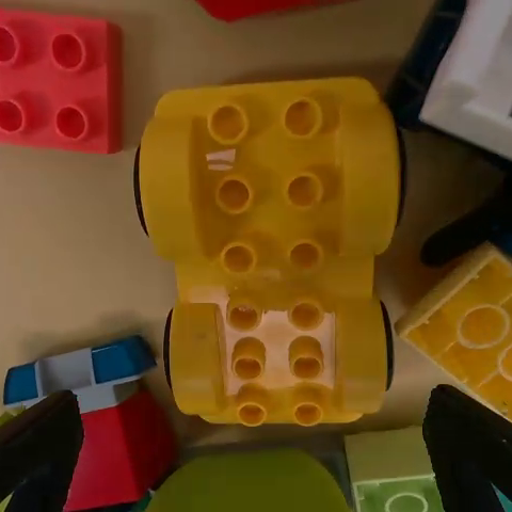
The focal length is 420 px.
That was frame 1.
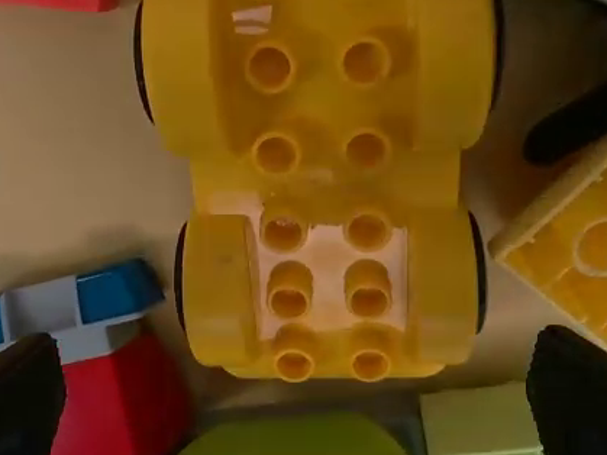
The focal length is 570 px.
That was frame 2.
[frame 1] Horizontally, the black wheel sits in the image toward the left.
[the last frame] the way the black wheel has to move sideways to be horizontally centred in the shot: right.
